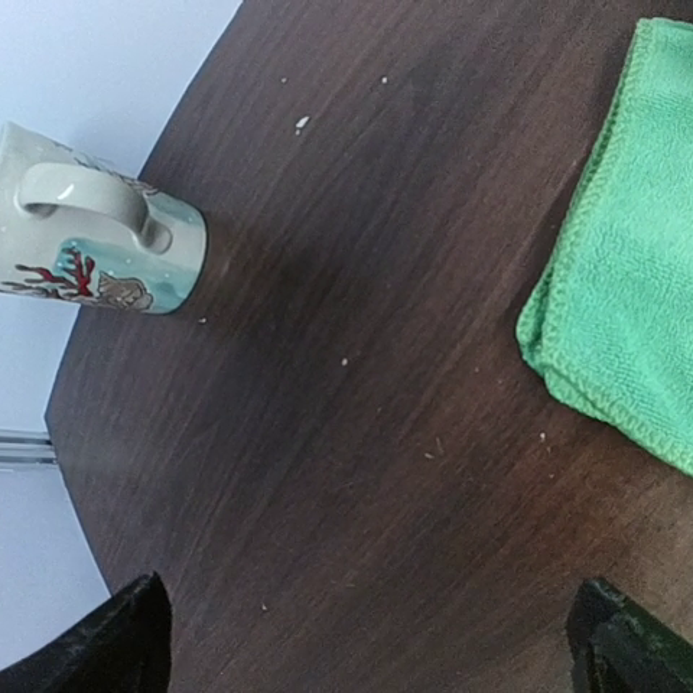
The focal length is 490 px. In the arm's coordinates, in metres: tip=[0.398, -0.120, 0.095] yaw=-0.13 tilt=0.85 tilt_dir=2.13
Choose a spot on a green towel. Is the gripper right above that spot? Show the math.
Green towel: pixel (667, 316)
Spot straight below the gripper: (506, 549)
Gap right in the image ≈ 0.060 m
Gap up in the image ≈ 0.071 m
Image right, in the arm's axes = (cos(yaw), sin(yaw)) = (cos(-0.13), sin(-0.13)) = (0.992, -0.130)
Image up, in the arm's axes = (-sin(yaw), cos(yaw)) = (0.130, 0.992)
Move = gap right × image right + gap up × image up = 0.060 × (0.992, -0.130) + 0.071 × (0.130, 0.992) = (0.069, 0.063) m
New position = tip + move = (0.398, -0.120) + (0.069, 0.063) = (0.467, -0.057) m
Distance to move = √(0.069² + 0.063²) = 0.093 m
Lined up (within 0.02 m)? 0.093 ≥ 0.02, so no
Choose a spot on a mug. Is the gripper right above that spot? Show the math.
Mug: pixel (61, 227)
Spot straight below the gripper: (506, 549)
Gap right in the image ≈ -0.170 m
Gap up in the image ≈ 0.135 m
Image right, in the arm's axes = (cos(yaw), sin(yaw)) = (cos(-0.13), sin(-0.13)) = (0.992, -0.130)
Image up, in the arm's axes = (-sin(yaw), cos(yaw)) = (0.130, 0.992)
Move = gap right × image right + gap up × image up = -0.170 × (0.992, -0.130) + 0.135 × (0.130, 0.992) = (-0.151, 0.156) m
New position = tip + move = (0.398, -0.120) + (-0.151, 0.156) = (0.247, 0.036) m
Distance to move = √((-0.151)² + 0.156²) = 0.217 m
Lined up (within 0.02 m)? 0.217 ≥ 0.02, so no
